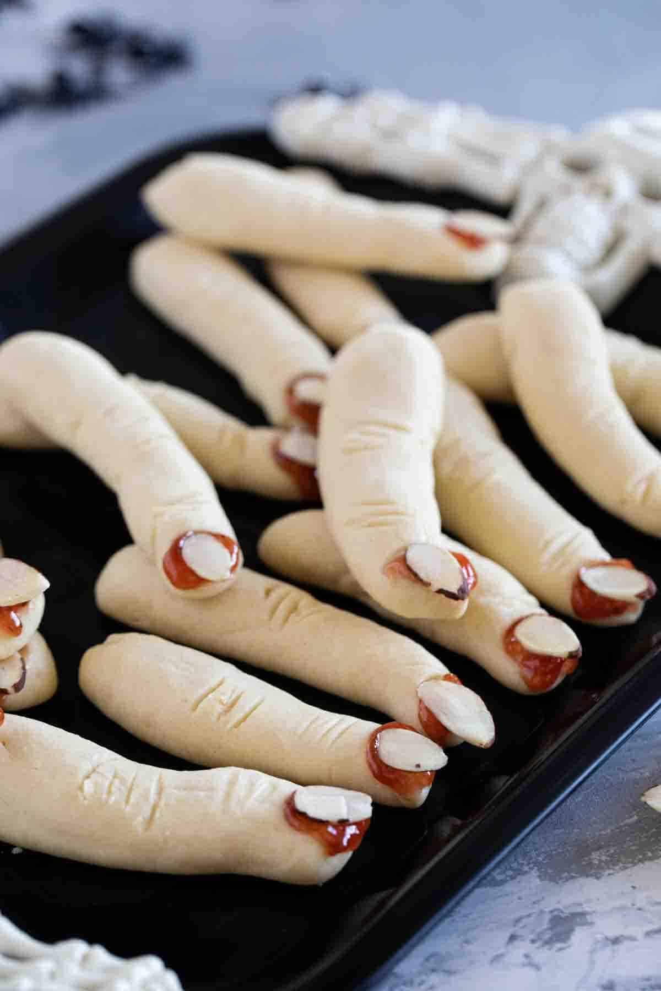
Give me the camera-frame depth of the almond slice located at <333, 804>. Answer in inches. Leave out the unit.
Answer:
16.2
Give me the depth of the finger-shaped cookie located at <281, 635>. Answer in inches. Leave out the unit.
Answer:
18.2
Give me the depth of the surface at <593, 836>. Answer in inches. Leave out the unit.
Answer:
17.4
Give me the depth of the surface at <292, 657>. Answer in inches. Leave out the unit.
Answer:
18.1
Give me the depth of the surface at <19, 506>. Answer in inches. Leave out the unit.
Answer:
21.0
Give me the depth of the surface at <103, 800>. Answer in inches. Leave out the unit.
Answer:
16.5
